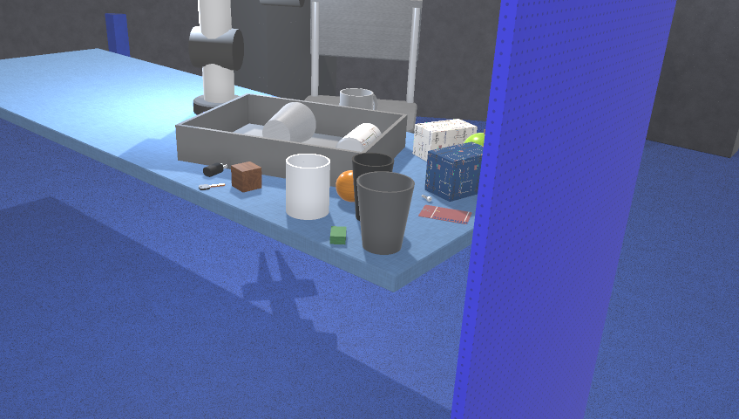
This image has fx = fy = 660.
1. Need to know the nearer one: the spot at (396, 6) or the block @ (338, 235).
The block @ (338, 235).
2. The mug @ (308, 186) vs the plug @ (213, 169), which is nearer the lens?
The mug.
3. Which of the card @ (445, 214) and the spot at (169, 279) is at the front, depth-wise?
The card @ (445, 214).
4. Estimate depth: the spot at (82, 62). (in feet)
7 ft.
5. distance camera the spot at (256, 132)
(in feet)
5 ft.
